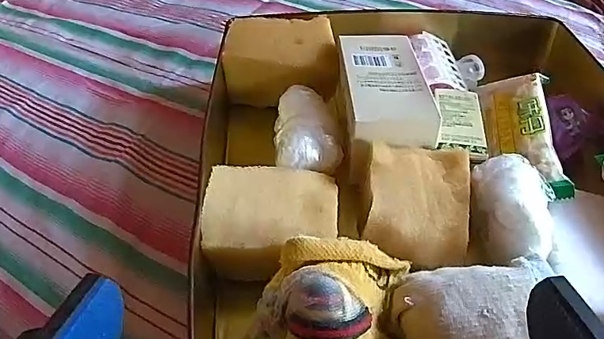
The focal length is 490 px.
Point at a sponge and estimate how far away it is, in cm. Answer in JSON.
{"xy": [254, 207], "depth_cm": 23.1}
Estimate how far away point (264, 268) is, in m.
0.22
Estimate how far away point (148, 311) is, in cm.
22.8
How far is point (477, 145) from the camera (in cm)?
28.0
